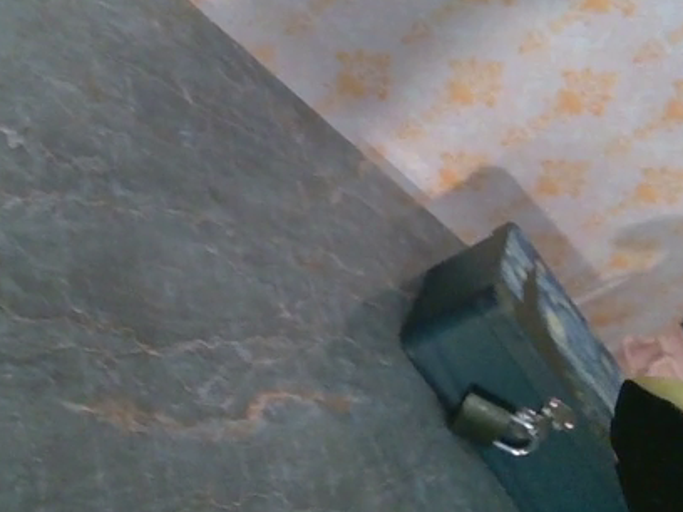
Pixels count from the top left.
<question>Estimate the straight-line distance from the gripper tips to the tiny dark grey padlock. In centimeters, please.</question>
<answer>36.1</answer>
<question>From the wrist camera, does the blue starry-night box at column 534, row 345 show up left or right of the gripper?</question>
<answer>right</answer>
<question>How far does the hand need to go straight ahead to be even with the blue starry-night box? In centimeters, please.</question>
<answer>24.0</answer>
